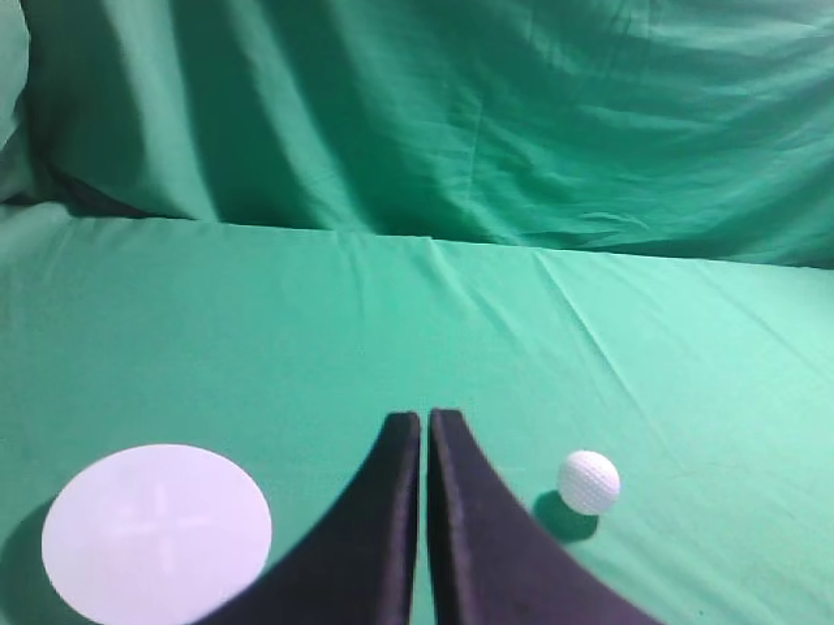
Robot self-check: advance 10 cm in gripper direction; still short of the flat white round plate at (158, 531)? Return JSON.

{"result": true}

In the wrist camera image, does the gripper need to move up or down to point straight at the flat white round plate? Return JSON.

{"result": "down"}

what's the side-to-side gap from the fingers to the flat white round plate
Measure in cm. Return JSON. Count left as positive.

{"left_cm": 14.6}

